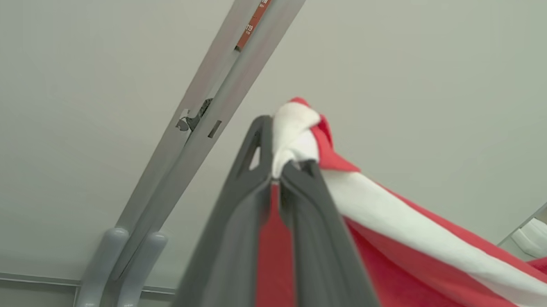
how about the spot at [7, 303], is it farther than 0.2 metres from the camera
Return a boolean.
true
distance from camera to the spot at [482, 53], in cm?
56.3 centimetres
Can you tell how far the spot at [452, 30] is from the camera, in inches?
20.4 inches
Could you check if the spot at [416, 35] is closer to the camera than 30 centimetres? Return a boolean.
false
